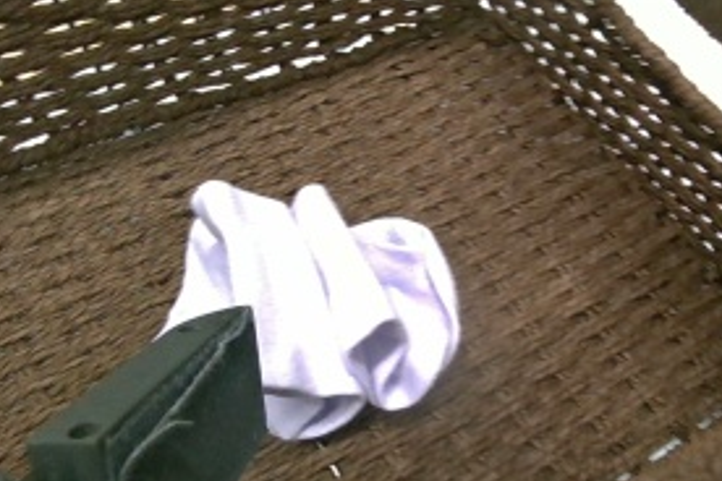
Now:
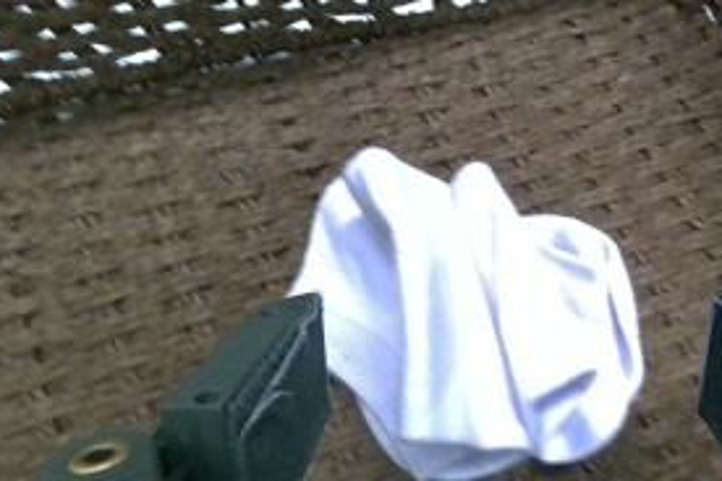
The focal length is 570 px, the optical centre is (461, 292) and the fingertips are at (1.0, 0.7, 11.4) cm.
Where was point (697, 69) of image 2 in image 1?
[507, 89]
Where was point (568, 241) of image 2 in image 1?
[398, 236]
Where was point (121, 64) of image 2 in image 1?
[16, 149]
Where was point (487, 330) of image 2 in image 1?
[323, 312]
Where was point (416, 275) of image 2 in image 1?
[244, 269]
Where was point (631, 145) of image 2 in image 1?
[455, 155]
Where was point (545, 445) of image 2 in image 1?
[383, 395]
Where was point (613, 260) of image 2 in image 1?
[430, 244]
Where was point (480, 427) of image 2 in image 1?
[316, 380]
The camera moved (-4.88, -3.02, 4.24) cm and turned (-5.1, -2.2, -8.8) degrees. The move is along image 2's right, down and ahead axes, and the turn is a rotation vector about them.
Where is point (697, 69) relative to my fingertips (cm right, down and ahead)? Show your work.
Same point in image 1: (507, 89)
Lens distortion: small
With the camera's turn undone = (507, 89) rotated by (5.1, 2.2, 8.8) degrees = (567, 41)
Parallax in x = 567 - 697 = -130 px
Pixels from centre = 567 - 461 = 106 px
Depth = (focal length * move right - pixels from centre * move ahead) / parallax = (570 * (-4.88) - 106 * 4.24) / (-130) = (-2781.6 - 449.44) / (-130) = -3231.04 / (-130) = 24.9 cm
Right of the camera = (x - centre x) * depth / focal length = (697 - 461) * 24.9 / 570 = 10.3 cm
Down from the camera = (y - centre y) * depth / focal length = (69 - 292) * 24.9 / 570 = -9.7 cm
From the fingertips = (right, down, depth) - fingertips = (10.3, -9.7, 24.9) - (1.0, 0.7, 11.4) = (9.3, -10.4, 13.5) cm
Between the fingers? no
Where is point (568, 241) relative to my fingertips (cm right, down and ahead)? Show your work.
Same point in image 1: (398, 236)
Lens distortion: small
With the camera's turn undone = (398, 236) rotated by (5.1, 2.2, 8.8) degrees = (433, 177)
Parallax in x = 433 - 568 = -135 px
Pixels from centre = 433 - 461 = -28 px
Depth = (focal length * move right - pixels from centre * move ahead) / parallax = (570 * (-4.88) - (-28) * 4.24) / (-135) = (-2781.6 - (-118.72)) / (-135) = -2662.88 / (-135) = 19.7 cm
Right of the camera = (x - centre x) * depth / focal length = (568 - 461) * 19.7 / 570 = 3.7 cm
Down from the camera = (y - centre y) * depth / focal length = (241 - 292) * 19.7 / 570 = -1.8 cm
From the fingertips = (right, down, depth) - fingertips = (3.7, -1.8, 19.7) - (1.0, 0.7, 11.4) = (2.7, -2.5, 8.3) cm
Between the fingers? no
